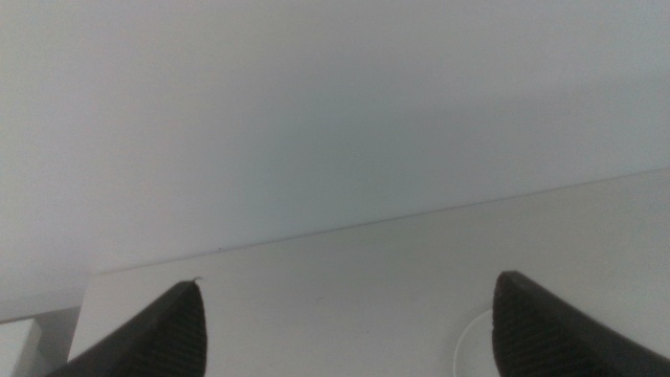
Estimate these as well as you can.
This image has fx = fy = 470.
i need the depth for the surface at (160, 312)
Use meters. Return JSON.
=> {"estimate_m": 0.097}
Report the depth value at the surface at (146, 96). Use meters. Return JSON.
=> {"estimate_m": 0.511}
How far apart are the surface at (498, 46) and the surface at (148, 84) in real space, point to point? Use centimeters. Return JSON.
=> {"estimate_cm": 40.3}
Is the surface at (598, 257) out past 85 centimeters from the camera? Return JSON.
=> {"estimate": false}
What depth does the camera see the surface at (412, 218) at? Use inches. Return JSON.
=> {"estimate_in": 27.3}
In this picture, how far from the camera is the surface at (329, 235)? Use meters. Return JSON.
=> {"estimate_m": 0.680}
